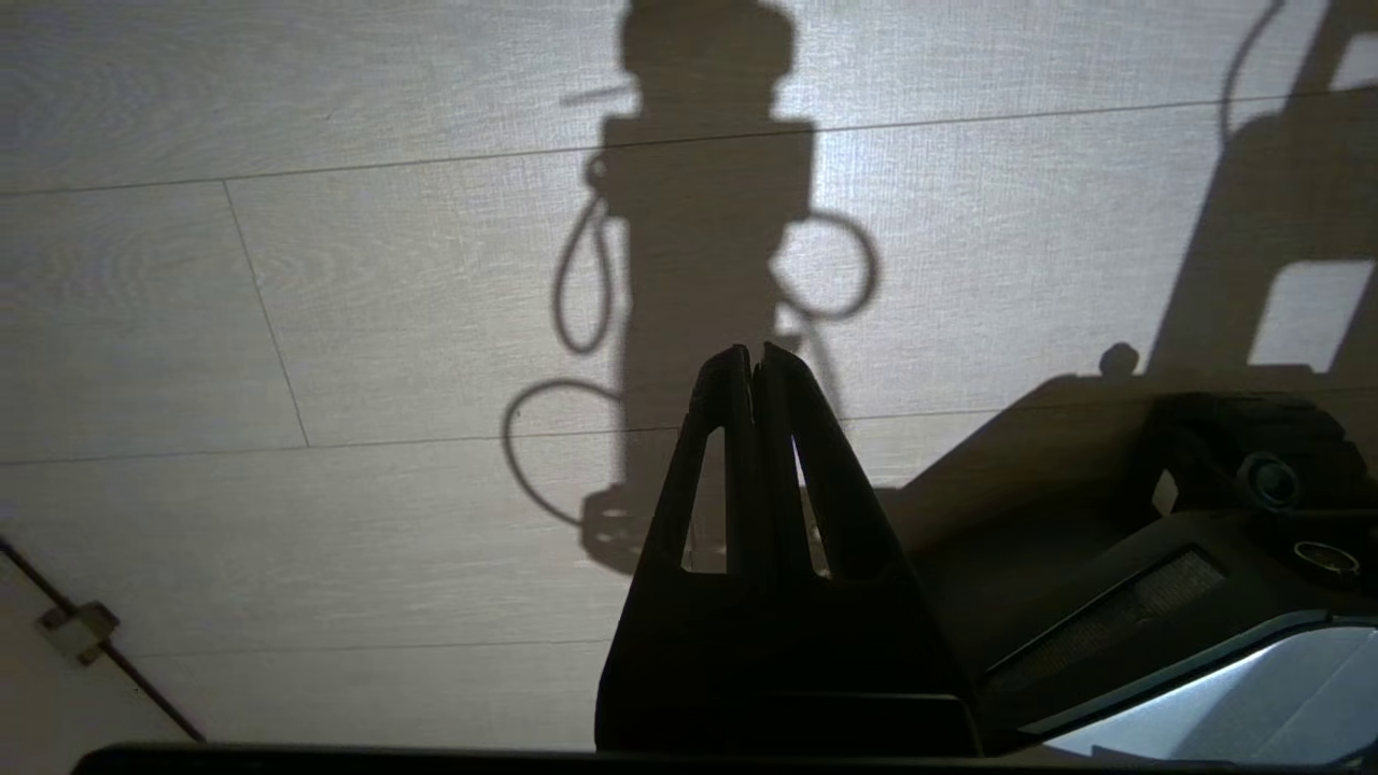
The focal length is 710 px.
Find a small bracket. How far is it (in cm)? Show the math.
Location: (73, 631)
Endpoints: (59, 608), (100, 646)
Size in pixels = sqrt((100 - 59)**2 + (646 - 608)**2) = 56 px
Real size ~ 4.7 cm
Depth = focal length * real size / size in pixels = 710 * 4.7 / 56 = 59.6 cm
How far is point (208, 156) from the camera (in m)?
0.447
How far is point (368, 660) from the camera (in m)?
0.619
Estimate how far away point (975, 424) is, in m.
0.502
